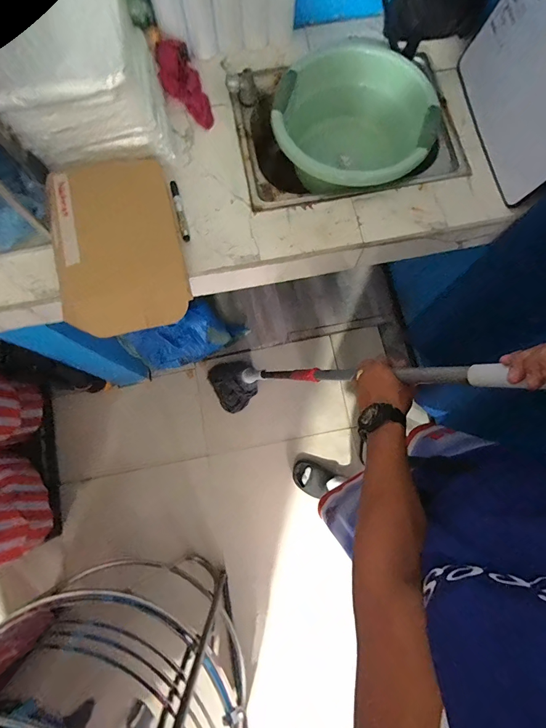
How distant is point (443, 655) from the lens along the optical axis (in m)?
0.21

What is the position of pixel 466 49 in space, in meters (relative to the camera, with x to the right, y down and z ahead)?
(0.432, -0.704, 0.798)

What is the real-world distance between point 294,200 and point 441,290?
0.81 metres

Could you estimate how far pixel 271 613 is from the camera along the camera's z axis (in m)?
1.37

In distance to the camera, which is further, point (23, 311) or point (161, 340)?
point (161, 340)

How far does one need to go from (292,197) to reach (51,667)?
56.11 inches

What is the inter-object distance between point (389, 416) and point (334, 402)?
88.7 cm

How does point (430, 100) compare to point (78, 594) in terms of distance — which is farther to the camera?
point (78, 594)

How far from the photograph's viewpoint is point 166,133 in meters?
0.72

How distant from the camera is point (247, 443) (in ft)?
4.77

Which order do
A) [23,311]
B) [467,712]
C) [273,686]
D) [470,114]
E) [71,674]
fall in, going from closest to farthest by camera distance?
[467,712] → [23,311] → [470,114] → [71,674] → [273,686]

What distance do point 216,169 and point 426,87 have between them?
486 mm

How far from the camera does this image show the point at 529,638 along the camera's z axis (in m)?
0.20

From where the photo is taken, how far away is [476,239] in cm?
78.6

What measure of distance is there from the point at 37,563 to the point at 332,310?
1.54m

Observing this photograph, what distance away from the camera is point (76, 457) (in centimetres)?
139.8

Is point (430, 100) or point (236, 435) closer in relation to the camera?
point (430, 100)

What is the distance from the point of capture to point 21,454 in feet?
4.17

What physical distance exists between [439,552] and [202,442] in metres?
1.20

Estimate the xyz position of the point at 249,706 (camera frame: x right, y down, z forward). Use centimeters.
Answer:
(-8.4, 120.7, 125.4)

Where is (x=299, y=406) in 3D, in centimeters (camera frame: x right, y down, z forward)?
(10.7, 17.4, 145.0)

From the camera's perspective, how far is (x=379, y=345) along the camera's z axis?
1.54 metres

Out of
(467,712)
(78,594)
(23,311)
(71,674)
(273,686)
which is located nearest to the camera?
(467,712)
